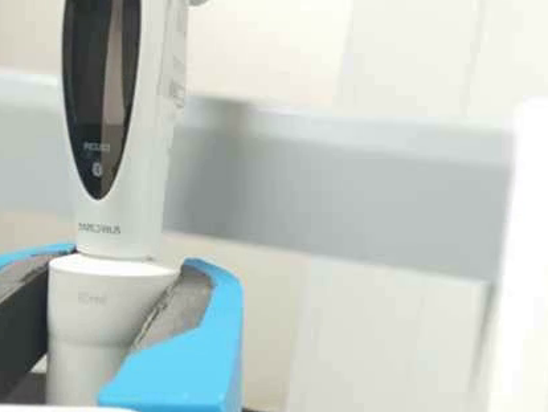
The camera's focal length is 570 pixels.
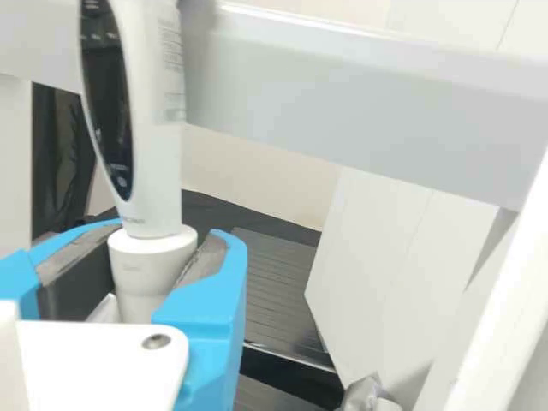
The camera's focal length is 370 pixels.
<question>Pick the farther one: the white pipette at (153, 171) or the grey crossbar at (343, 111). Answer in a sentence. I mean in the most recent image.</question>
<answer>Between the white pipette at (153, 171) and the grey crossbar at (343, 111), the more distant from the lens is the grey crossbar.</answer>
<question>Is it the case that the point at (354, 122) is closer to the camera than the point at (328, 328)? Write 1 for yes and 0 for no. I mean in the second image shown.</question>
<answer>1</answer>
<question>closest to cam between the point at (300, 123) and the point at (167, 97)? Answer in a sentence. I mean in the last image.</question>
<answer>Between the point at (300, 123) and the point at (167, 97), the one that comes first in depth is the point at (167, 97).</answer>
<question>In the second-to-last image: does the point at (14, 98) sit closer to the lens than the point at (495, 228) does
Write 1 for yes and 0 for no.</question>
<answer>0</answer>
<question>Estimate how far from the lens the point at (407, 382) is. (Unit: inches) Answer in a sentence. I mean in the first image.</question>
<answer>The point at (407, 382) lies at roughly 13.0 inches from the camera.</answer>
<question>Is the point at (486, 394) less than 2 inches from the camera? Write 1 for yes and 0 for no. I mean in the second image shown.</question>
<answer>0</answer>
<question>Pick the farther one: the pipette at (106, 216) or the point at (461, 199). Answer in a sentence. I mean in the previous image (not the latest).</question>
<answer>When the pipette at (106, 216) and the point at (461, 199) are compared by camera distance, the farther is the point at (461, 199).</answer>
